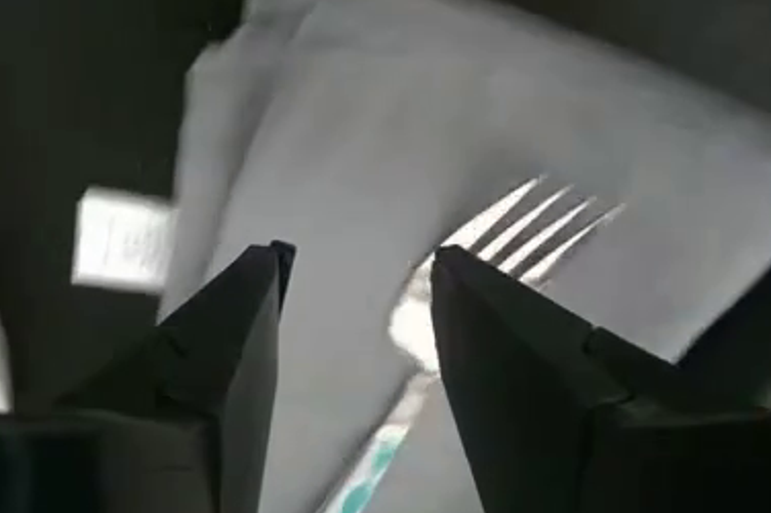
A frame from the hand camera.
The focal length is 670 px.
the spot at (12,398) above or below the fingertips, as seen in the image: below
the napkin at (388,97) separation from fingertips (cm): 5
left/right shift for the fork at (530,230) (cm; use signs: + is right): +4
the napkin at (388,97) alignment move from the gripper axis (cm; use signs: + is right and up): +1, +2
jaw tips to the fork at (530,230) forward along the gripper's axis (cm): 4
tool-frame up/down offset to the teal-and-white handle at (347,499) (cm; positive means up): -11
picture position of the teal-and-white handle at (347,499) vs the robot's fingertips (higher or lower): lower
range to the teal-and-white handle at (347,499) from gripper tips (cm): 13
